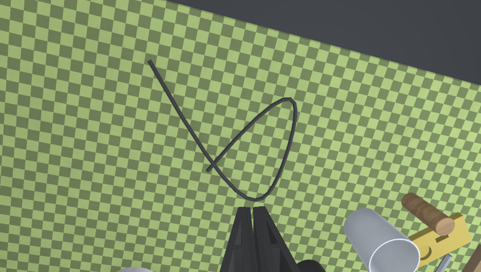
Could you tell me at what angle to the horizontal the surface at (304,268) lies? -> Approx. 84 deg
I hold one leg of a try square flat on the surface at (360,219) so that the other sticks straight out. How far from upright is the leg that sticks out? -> Approx. 86 deg
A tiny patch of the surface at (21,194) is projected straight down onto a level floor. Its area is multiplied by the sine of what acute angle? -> Approx. 90 deg
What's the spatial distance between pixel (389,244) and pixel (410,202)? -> Approx. 6.7 cm
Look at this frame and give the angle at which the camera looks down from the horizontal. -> Approx. 74 deg
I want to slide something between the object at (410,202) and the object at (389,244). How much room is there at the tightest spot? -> Approx. 3.3 cm
